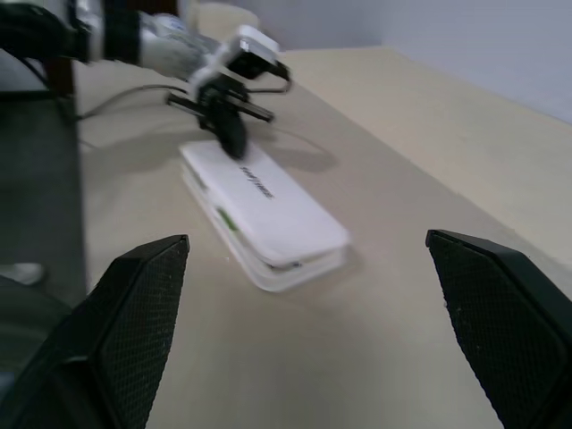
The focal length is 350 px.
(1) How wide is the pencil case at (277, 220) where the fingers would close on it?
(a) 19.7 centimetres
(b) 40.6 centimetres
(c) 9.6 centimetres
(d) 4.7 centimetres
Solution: (c) 9.6 centimetres
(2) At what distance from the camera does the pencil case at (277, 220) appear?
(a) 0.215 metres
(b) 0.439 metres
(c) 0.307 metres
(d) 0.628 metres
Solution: (c) 0.307 metres
